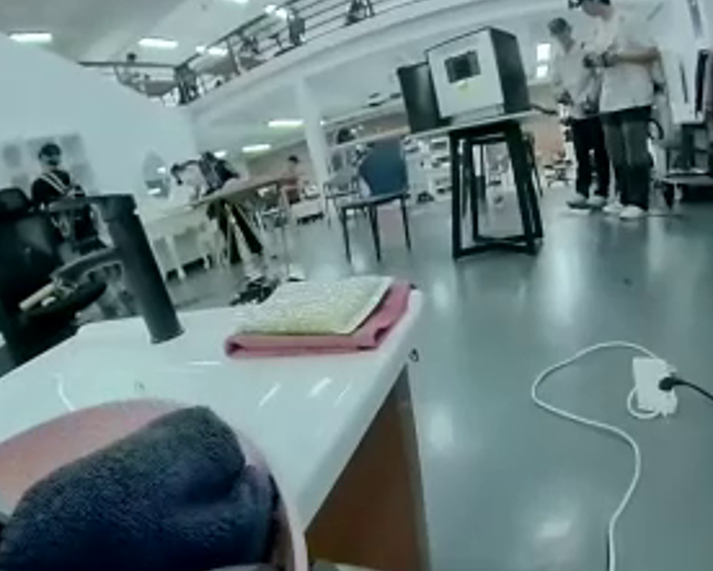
dist the surface at (50,138) to the surface at (161,546) (centimeters)	415
cloth visible	true
